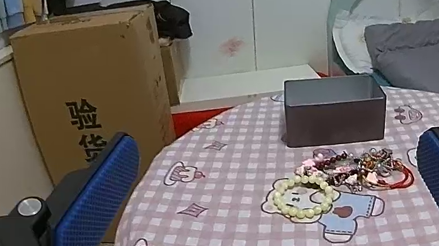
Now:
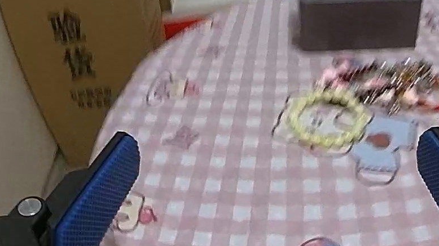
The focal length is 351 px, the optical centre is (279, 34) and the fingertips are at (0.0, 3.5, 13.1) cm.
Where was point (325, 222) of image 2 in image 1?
out of view
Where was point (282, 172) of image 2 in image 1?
[267, 234]
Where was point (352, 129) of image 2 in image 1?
[322, 204]
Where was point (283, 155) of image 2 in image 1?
[268, 222]
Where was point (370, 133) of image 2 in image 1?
[337, 206]
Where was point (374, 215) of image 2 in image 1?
out of view
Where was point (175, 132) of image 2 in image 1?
[187, 206]
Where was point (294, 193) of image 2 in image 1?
out of view
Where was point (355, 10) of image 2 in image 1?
[331, 110]
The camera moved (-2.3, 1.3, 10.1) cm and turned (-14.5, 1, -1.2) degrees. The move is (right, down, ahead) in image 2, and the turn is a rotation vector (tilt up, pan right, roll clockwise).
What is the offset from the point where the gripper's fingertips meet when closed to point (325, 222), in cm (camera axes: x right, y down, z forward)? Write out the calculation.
In image 1: out of view, so can't triangulate
Estimated depth: about 20.5 cm
Right of the camera: about 3.0 cm
Down from the camera: about 12.4 cm
From the fingertips = (right, down, depth) - fingertips = (3.0, 12.4, 20.5) - (0.0, 3.5, 13.1) = (3.0, 8.9, 7.4) cm
Is that point where the fingertips would close? no
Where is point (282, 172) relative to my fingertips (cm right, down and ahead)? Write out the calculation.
In image 1: (267, 234)
Lens distortion: too large to triangulate
Estimated depth: about 24.7 cm
Right of the camera: about 0.2 cm
Down from the camera: about 10.3 cm
From the fingertips = (right, down, depth) - fingertips = (0.2, 10.3, 24.7) - (0.0, 3.5, 13.1) = (0.2, 6.8, 11.6) cm
Is that point where the fingertips would close? no
